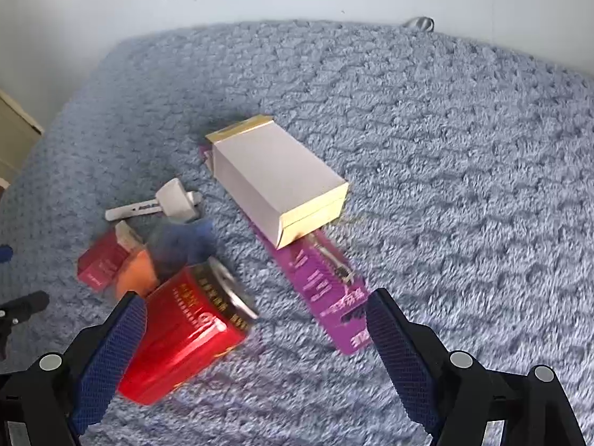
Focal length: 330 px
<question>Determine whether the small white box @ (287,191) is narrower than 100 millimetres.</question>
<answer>yes</answer>
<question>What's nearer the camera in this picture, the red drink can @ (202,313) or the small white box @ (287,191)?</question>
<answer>the red drink can</answer>
